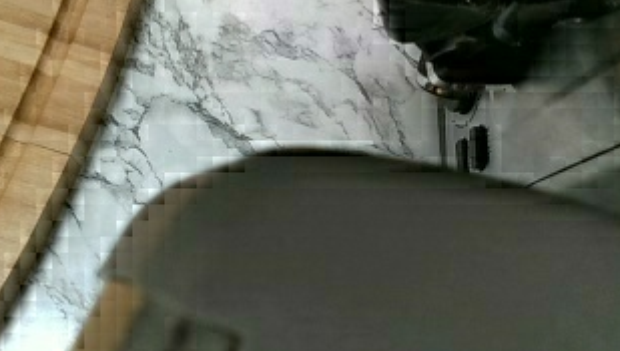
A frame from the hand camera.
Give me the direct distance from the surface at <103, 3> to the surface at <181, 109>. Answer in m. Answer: 0.053m
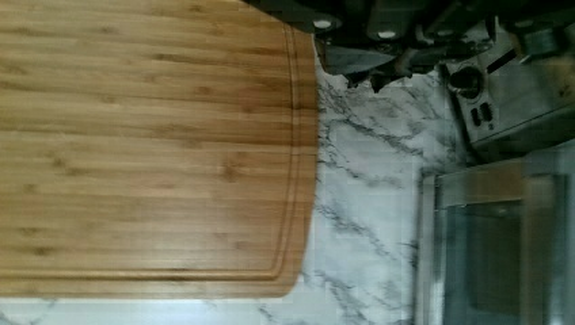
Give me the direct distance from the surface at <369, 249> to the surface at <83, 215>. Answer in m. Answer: 0.253m
